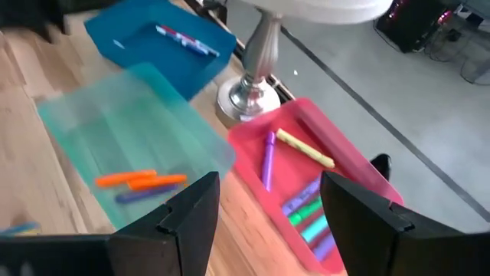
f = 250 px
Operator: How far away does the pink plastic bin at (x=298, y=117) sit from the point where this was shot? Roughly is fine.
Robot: In this image, the depth of the pink plastic bin is roughly 50 centimeters.
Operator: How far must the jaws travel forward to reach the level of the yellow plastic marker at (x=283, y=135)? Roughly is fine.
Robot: The forward distance from the fingertips along the gripper's pointing direction to the yellow plastic marker at (x=283, y=135) is 35 centimeters.
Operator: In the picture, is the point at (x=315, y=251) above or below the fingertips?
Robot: In the picture, the point at (x=315, y=251) is below the fingertips.
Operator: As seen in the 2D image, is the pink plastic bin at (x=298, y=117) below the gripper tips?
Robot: No.
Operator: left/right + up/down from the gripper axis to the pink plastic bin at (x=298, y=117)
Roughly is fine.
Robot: Aligning the claw with the pink plastic bin at (x=298, y=117) in the gripper's frame takes 9 centimeters to the right and 8 centimeters down.
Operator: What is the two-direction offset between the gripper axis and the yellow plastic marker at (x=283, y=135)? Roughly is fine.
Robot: The alignment correction needed for the yellow plastic marker at (x=283, y=135) in gripper coordinates is 5 centimeters to the right and 10 centimeters down.
